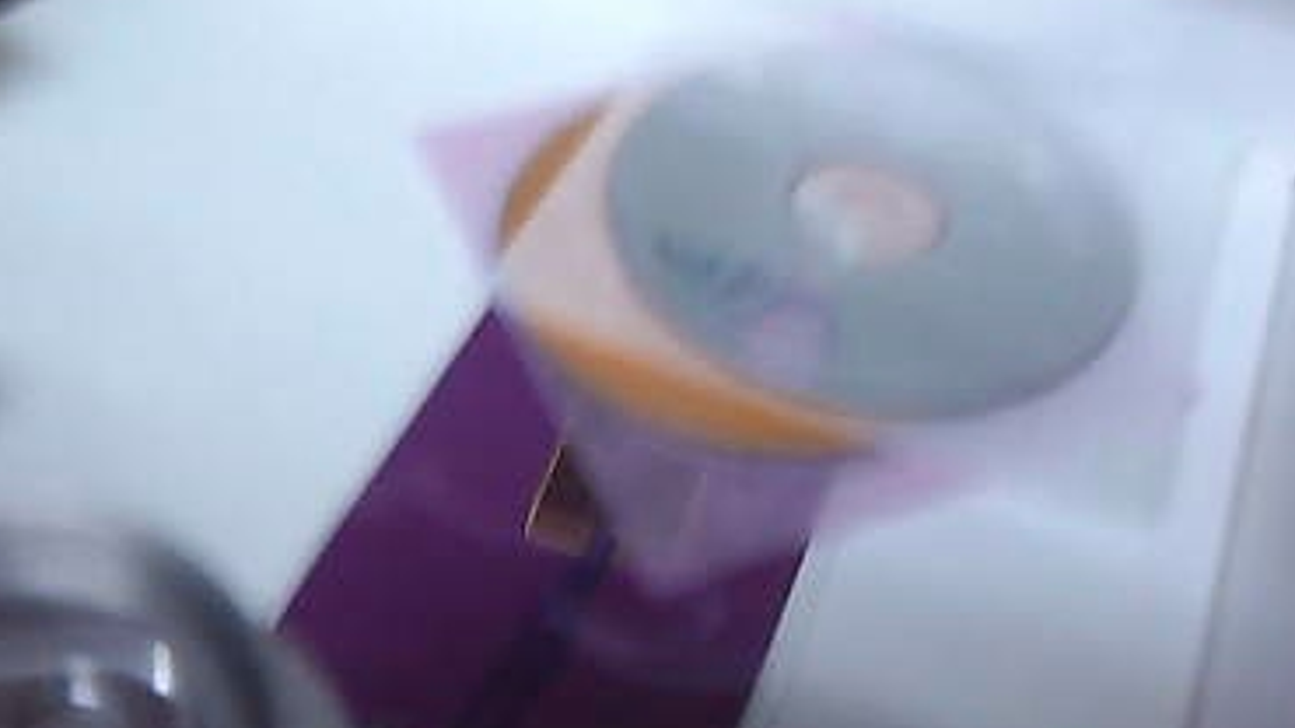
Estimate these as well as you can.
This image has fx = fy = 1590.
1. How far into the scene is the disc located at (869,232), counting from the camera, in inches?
14 in
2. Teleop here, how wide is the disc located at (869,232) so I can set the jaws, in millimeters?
116 mm
